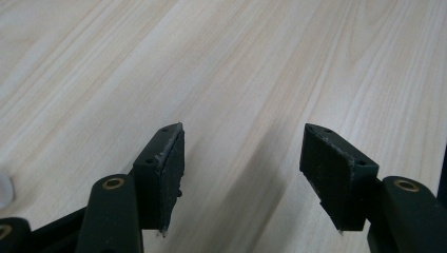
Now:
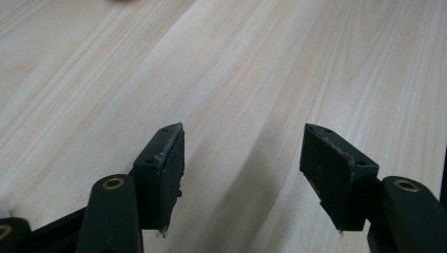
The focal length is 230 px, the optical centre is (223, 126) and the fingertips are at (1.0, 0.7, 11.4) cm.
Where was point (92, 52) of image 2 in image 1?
[94, 27]
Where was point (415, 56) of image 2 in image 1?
[421, 41]
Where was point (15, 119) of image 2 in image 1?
[17, 90]
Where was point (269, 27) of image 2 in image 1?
[272, 9]
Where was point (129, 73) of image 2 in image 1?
[129, 49]
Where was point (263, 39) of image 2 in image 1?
[265, 20]
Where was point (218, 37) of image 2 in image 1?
[220, 18]
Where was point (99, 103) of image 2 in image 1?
[100, 77]
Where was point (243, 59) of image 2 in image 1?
[245, 38]
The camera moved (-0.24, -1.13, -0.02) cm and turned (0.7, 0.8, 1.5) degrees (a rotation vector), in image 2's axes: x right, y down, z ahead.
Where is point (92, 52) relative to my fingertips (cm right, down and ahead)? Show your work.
Match in image 1: (94, 27)
Lens distortion: small
Corrected for the turn = (94, 27) rotated by (-0.7, -0.8, -1.5) degrees = (88, 33)
Parallax in y = 33 - 52 = -19 px
Pixels from centre = 33 - 126 = -93 px
Depth = (focal length * move down - pixels from centre * move ahead) / parallax = (230 * (-1.13) - (-93) * (-0.02)) / (-19) = (-259.9 - 1.86) / (-19) = -261.76 / (-19) = 13.8 cm
Right of the camera ≈ -8.0 cm
Down from the camera ≈ -4.5 cm
From the fingertips = (right, down, depth) - fingertips = (-8.0, -4.5, 13.8) - (1.0, 0.7, 11.4) = (-9.0, -5.2, 2.4) cm
Between the fingers? no
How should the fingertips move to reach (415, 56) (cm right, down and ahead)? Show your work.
Match in image 1: (421, 41)
Lens distortion: small
Corrected for the turn = (421, 41) rotated by (-0.7, -0.8, -1.5) degrees = (412, 40)
Parallax in y = 40 - 56 = -16 px
Pixels from centre = 40 - 126 = -86 px
Depth = (focal length * move down - pixels from centre * move ahead) / parallax = (230 * (-1.13) - (-86) * (-0.02)) / (-16) = (-259.9 - 1.72) / (-16) = -261.62 / (-16) = 16.4 cm
Right of the camera ≈ 13.9 cm
Down from the camera ≈ -5.1 cm
From the fingertips = (right, down, depth) - fingertips = (13.9, -5.1, 16.4) - (1.0, 0.7, 11.4) = (12.9, -5.8, 5.0) cm
Between the fingers? no
